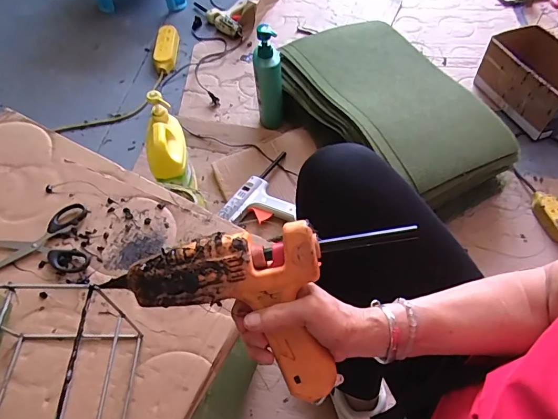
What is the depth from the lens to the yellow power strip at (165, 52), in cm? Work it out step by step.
Opposite edges: (170, 24), (161, 73)
Actual size across the view ~ 14.9 cm
Apparent size = sqrt((170 - 161)**2 + (73 - 24)**2) = 50 px
Focal length ~ 410 px
Distance from the camera = focal length * actual size / apparent size = 410 * 14.9 / 50 = 122.2 cm
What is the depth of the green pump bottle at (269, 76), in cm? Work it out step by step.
Opposite edges: (264, 23), (270, 129)
Actual size across the view ~ 26.4 cm
Apparent size = sqrt((270 - 264)**2 + (129 - 23)**2) = 106 px
Distance from the camera = focal length * actual size / apparent size = 410 * 26.4 / 106 = 102.1 cm
